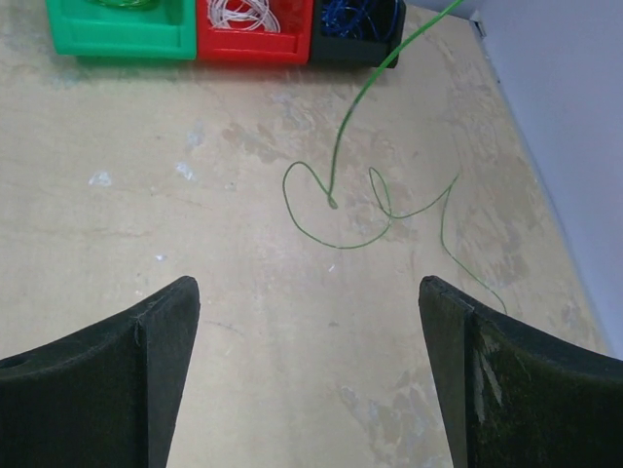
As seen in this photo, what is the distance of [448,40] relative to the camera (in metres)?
0.637

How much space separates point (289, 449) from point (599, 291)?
43.3 centimetres

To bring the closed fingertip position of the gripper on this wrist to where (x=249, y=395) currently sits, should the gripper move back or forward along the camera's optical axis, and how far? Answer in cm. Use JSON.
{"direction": "forward", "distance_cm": 17.2}

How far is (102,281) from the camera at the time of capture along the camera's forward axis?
0.320m

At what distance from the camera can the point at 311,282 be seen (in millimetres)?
381

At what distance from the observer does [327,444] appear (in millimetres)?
325

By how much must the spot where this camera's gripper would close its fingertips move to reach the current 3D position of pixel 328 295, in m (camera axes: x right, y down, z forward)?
(0.016, 0.038, 0.232)

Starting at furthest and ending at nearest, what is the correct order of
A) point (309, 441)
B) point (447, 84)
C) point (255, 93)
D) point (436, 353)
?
point (447, 84) → point (255, 93) → point (309, 441) → point (436, 353)

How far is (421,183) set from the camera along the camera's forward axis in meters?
0.483

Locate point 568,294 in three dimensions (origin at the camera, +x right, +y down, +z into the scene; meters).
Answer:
(0.301, 0.072, 0.490)

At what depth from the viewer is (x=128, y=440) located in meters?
0.092

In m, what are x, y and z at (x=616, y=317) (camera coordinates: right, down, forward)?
(0.367, 0.100, 0.499)

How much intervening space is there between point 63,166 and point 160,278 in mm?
125

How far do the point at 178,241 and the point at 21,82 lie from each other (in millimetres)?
198

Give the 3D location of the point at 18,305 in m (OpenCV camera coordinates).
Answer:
(-0.206, 0.050, 0.294)

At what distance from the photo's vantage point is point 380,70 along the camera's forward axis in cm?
51.0

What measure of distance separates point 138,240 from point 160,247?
0.018 meters

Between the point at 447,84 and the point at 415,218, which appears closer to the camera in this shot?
the point at 415,218

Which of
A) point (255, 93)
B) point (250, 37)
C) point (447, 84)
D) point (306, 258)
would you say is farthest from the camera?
point (447, 84)

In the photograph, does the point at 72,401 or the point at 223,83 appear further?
the point at 223,83

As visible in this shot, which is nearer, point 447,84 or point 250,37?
point 250,37

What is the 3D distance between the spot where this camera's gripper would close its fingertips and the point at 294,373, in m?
0.213

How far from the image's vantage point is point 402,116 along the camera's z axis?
0.524 m

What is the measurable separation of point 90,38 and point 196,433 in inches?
13.26

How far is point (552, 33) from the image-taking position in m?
0.593

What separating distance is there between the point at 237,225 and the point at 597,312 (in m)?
0.438

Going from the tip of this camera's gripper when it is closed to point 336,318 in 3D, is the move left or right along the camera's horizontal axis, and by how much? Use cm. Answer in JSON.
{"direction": "right", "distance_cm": 2.3}
